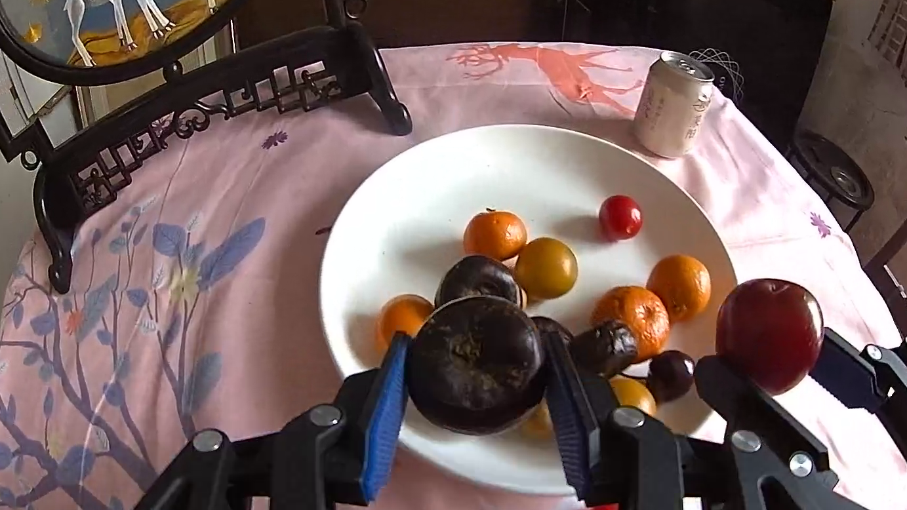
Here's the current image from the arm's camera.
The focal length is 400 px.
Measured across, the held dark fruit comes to 38 mm.
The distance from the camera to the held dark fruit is 106 mm.
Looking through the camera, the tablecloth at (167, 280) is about 235 mm away.
